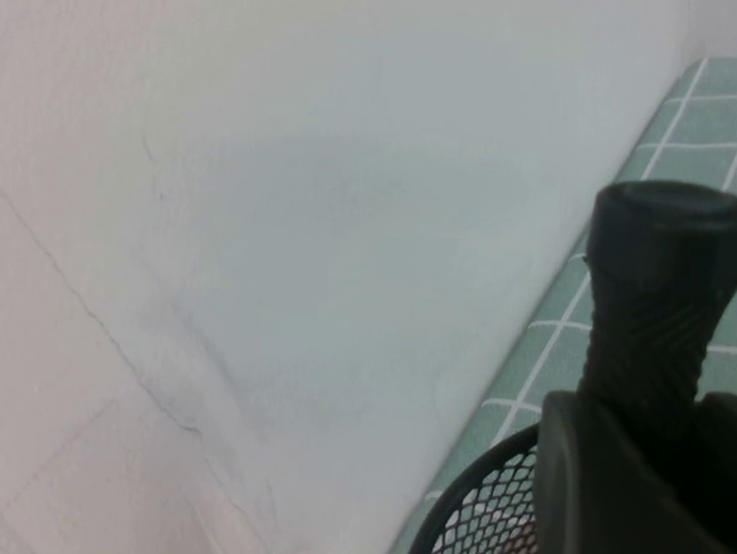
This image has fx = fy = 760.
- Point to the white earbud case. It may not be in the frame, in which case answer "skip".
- skip
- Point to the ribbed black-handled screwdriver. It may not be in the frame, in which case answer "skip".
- <660, 316>
